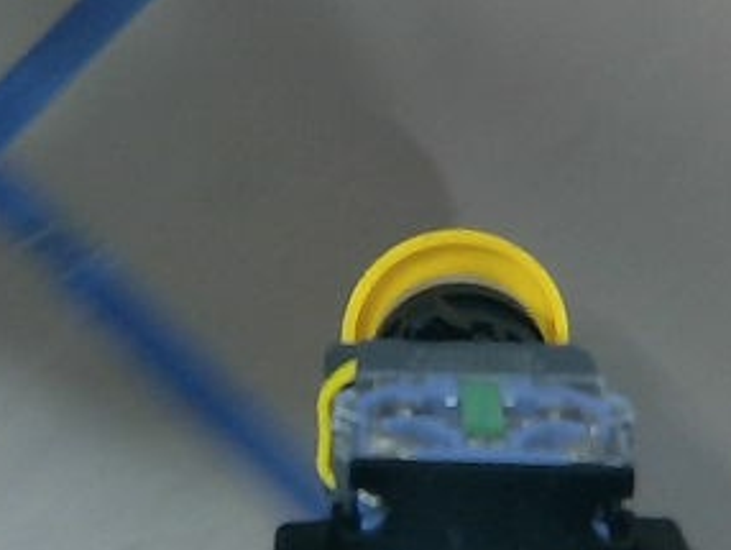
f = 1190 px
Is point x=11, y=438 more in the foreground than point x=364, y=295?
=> Nope
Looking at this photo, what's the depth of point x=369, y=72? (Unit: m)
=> Looks like 0.245 m.
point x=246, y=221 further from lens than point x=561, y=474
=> Yep
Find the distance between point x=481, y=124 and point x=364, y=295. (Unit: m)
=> approx 0.064 m
